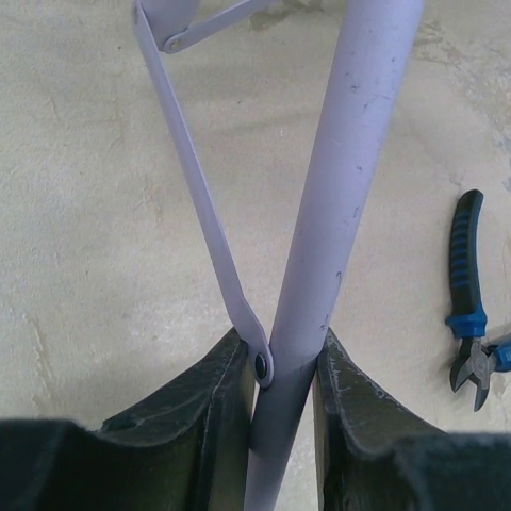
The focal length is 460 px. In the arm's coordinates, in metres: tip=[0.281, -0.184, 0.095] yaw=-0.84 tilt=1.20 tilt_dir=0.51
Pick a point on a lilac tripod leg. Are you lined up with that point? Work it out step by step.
Lilac tripod leg: at (379, 29)
Where the gripper would land, going straight down: (202, 354)
Offset right in the image ≈ -0.026 m (as if seen from straight overhead; perspective puts the point's pixel right of the landing spot)
Offset up in the image ≈ 0.042 m
Image right, in the arm's axes = (cos(yaw), sin(yaw)) = (cos(-0.84), sin(-0.84)) = (0.667, -0.745)
Image up, in the arm's axes = (-sin(yaw), cos(yaw)) = (0.745, 0.667)
Move = offset right · image right + offset up · image up = -0.026 · (0.667, -0.745) + 0.042 · (0.745, 0.667) = (0.014, 0.047) m
Goal = tip + move = (0.281, -0.184) + (0.014, 0.047) = (0.295, -0.137) m
Distance to move = √(0.014² + 0.047²) = 0.049 m
Lined up (within 0.02 m)? 0.049 ≥ 0.02, so no
